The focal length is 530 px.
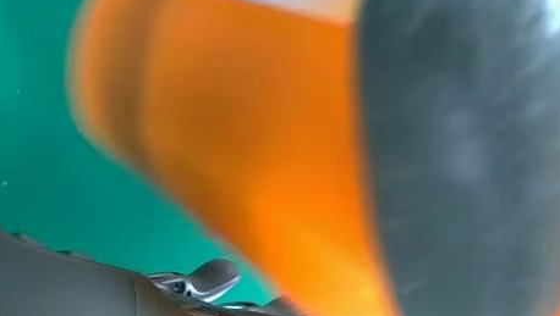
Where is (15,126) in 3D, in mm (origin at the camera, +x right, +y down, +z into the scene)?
(-121, -14, 246)

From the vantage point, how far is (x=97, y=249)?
0.937 ft

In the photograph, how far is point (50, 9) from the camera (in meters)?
0.235

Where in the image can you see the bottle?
(247,153)

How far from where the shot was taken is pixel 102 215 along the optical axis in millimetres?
279

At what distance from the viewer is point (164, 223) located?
0.298 m

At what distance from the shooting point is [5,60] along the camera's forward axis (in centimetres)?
23.4

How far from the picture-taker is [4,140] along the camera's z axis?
246mm

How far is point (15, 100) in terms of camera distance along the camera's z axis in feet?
0.794

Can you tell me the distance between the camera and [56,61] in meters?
0.244
